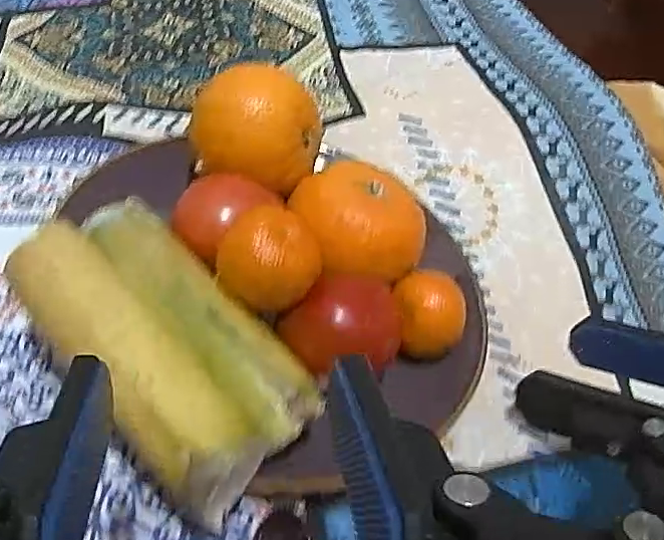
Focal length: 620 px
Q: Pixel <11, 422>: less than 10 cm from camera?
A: No.
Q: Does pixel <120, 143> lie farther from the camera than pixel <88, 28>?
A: No.
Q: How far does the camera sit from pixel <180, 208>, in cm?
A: ~24.0 cm.
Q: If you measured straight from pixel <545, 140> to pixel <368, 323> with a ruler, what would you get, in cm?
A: ~20.1 cm.
